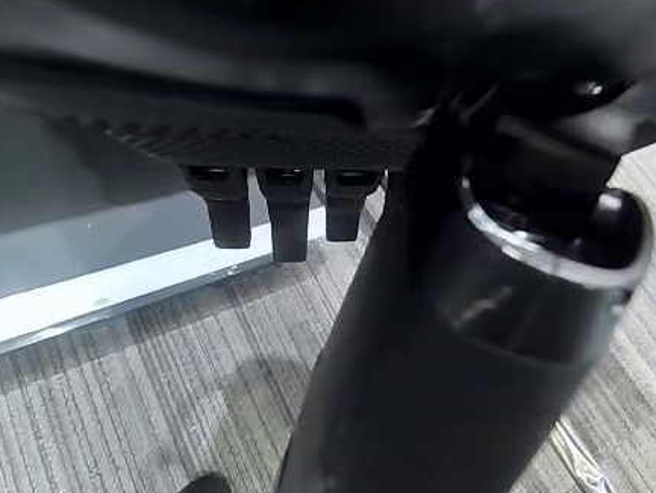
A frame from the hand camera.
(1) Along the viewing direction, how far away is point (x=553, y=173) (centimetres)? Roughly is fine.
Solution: 6 cm
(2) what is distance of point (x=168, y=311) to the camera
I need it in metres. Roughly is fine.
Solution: 0.58 m
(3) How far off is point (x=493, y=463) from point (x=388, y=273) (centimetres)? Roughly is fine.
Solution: 3 cm
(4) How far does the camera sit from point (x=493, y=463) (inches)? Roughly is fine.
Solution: 3 in
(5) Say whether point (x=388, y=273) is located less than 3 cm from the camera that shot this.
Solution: no
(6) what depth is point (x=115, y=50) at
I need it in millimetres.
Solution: 56 mm
